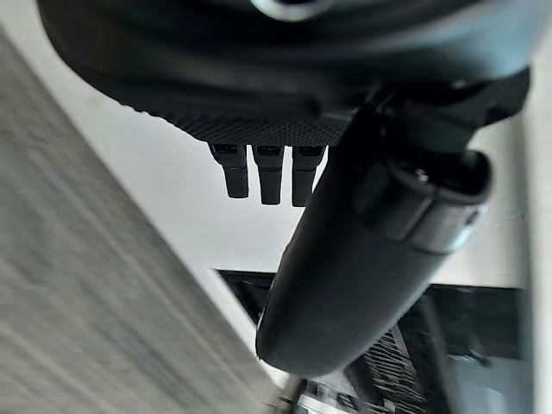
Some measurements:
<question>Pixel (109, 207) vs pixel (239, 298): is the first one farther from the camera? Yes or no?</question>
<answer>no</answer>
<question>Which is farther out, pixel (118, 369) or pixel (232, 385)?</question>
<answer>pixel (232, 385)</answer>
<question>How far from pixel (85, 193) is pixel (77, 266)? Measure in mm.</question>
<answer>163 mm</answer>
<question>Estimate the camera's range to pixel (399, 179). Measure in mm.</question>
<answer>46 mm</answer>
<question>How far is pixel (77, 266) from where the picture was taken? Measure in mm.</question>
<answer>562 mm</answer>
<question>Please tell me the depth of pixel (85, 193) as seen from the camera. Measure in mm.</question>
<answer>578 mm</answer>
